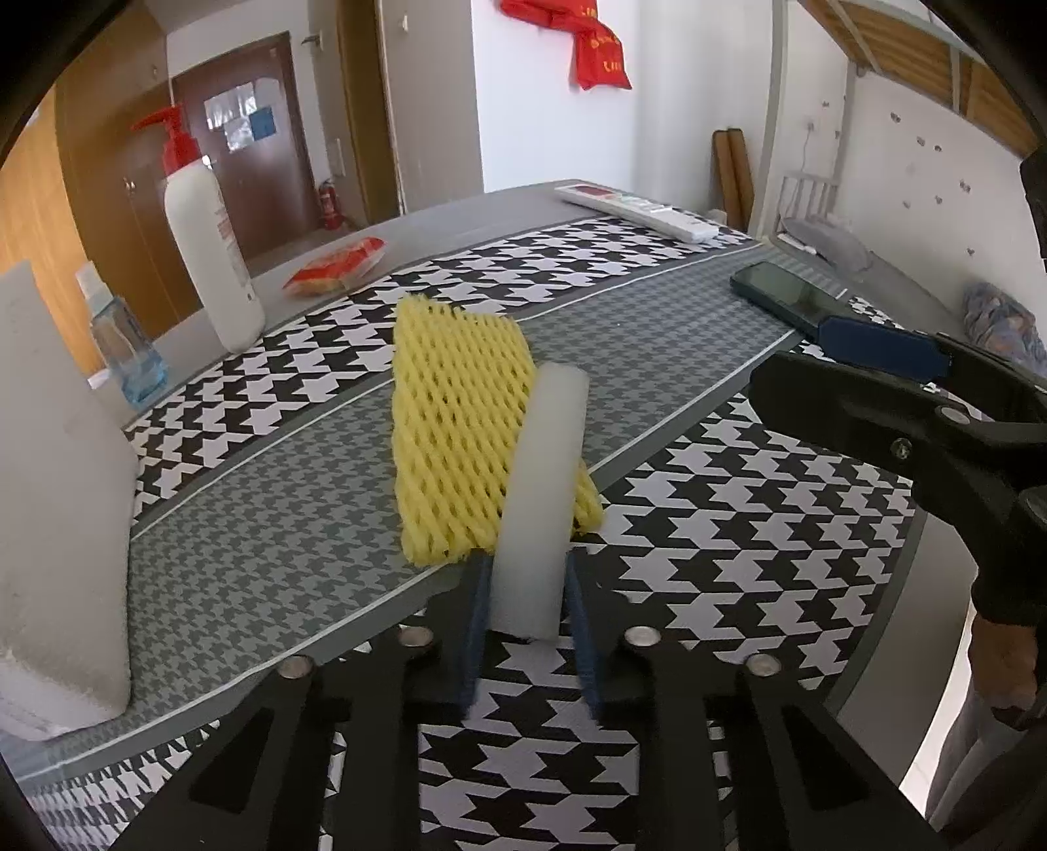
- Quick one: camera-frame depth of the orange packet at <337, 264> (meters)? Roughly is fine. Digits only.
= 0.26
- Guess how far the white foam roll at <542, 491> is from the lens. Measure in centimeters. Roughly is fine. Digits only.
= 13
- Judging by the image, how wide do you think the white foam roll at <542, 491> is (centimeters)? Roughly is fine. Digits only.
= 2
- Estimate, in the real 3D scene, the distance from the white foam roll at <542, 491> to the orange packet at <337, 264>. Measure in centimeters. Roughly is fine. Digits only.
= 25
